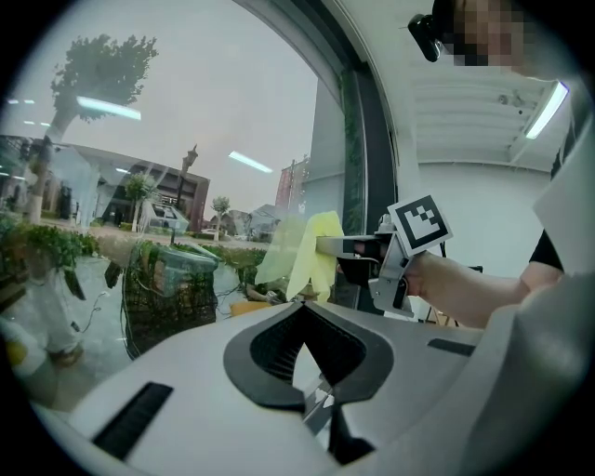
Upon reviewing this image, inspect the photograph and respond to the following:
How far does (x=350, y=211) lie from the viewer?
0.606 m

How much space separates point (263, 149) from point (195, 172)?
22.7 centimetres

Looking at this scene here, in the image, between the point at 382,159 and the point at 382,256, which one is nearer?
the point at 382,256

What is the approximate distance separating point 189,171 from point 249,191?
0.168m

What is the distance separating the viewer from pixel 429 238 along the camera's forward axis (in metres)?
0.126

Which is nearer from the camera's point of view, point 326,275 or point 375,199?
point 326,275

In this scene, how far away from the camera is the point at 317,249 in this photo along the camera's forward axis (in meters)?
0.219

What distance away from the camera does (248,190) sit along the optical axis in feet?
1.251

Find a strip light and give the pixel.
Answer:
(547, 112)

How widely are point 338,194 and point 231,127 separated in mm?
517

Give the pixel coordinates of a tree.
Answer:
(103, 79)

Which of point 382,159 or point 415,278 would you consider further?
point 382,159

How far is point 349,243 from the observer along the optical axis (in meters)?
0.189

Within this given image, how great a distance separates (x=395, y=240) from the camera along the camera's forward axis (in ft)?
0.474

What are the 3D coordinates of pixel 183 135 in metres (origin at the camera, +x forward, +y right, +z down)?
(0.233, -0.275, -0.240)

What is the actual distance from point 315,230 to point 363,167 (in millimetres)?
548

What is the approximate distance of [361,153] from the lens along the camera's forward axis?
1.943 ft

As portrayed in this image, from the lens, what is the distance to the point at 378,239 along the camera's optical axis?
0.563 feet

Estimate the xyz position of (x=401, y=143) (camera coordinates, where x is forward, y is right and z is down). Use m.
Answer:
(1.192, 1.134, -1.032)
